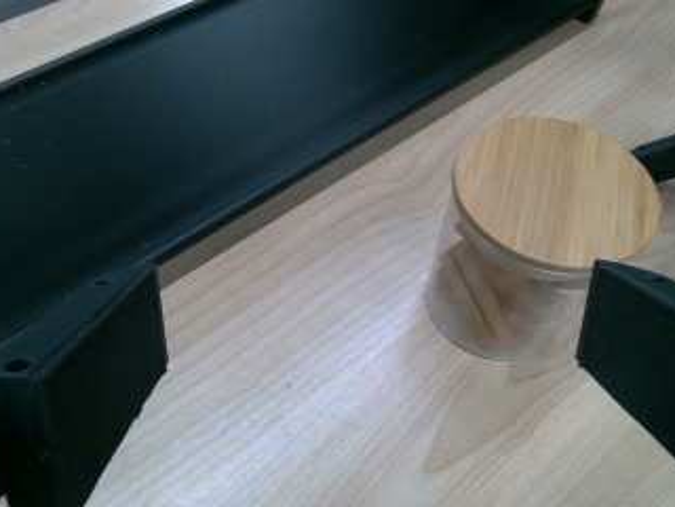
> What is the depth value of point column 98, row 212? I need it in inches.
approximately 9.2 in
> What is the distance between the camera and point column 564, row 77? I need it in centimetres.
approximately 29.8 cm
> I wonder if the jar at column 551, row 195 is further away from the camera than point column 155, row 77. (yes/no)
no
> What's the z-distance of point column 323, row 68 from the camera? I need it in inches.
approximately 11.5 in
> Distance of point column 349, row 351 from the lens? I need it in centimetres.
approximately 19.5 cm
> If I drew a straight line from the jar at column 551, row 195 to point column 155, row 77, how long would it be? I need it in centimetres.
approximately 25.6 cm
